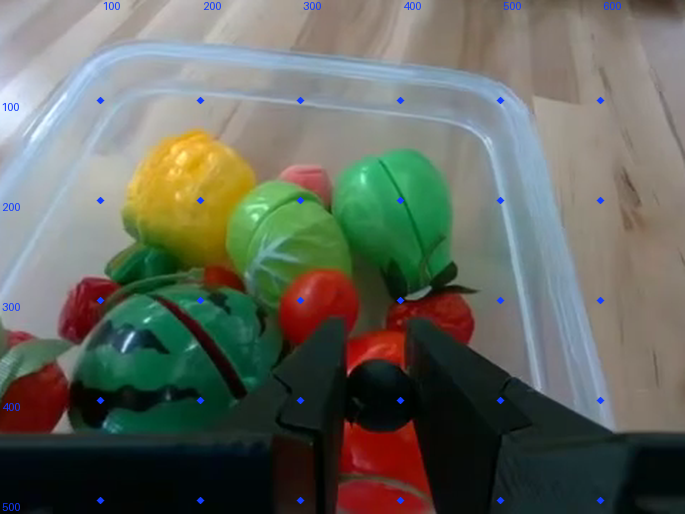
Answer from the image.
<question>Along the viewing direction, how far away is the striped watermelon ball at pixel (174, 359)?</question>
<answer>109 mm</answer>
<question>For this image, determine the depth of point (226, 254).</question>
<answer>169 mm</answer>
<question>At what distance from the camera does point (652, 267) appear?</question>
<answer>221 mm</answer>
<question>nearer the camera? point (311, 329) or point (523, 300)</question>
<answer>point (311, 329)</answer>
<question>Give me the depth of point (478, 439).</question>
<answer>63 mm</answer>
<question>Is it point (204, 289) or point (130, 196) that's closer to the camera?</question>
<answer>point (204, 289)</answer>
